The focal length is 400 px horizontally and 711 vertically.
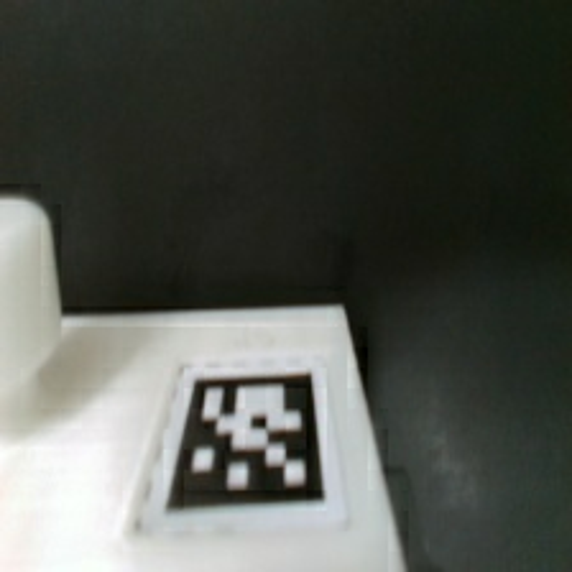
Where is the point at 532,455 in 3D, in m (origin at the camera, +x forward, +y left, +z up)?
(0.099, -0.059, -0.024)

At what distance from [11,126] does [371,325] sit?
81mm

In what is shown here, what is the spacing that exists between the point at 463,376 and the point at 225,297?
0.185ft

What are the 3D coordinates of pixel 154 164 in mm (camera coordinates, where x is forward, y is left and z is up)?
(86, 29, 14)

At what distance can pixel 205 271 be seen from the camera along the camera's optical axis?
90 mm

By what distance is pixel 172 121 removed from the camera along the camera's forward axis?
0.084 metres

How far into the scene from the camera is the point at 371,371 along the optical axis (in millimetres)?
95

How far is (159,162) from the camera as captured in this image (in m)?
0.086

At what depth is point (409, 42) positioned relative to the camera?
82 millimetres

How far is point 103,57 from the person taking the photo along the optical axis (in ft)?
0.269

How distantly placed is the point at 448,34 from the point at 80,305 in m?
0.086

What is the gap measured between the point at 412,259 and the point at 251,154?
3.8cm

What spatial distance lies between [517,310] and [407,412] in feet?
0.091

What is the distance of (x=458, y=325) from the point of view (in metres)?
0.093

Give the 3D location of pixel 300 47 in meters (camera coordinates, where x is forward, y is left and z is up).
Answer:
(0.082, -0.002, 0.027)

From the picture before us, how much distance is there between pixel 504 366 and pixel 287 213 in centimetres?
5.5

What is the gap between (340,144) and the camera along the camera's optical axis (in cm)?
8.5

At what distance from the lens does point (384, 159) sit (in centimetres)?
8.6
